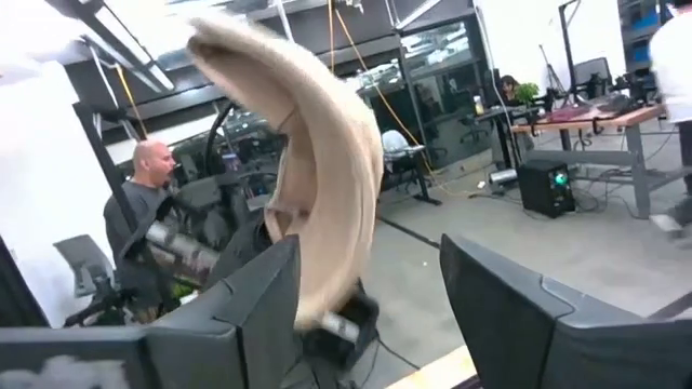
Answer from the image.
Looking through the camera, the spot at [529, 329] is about 0.064 metres away.
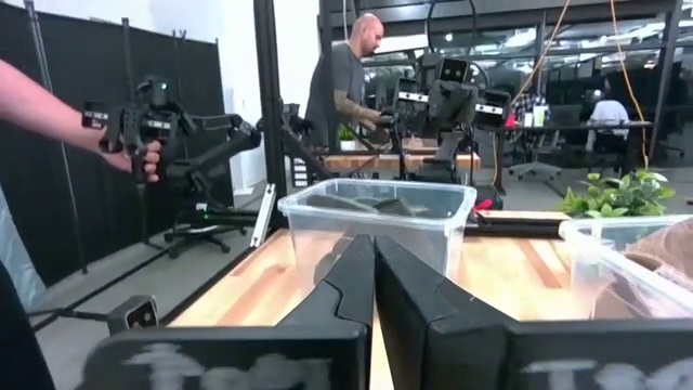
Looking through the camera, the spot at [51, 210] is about 2.183 metres away.
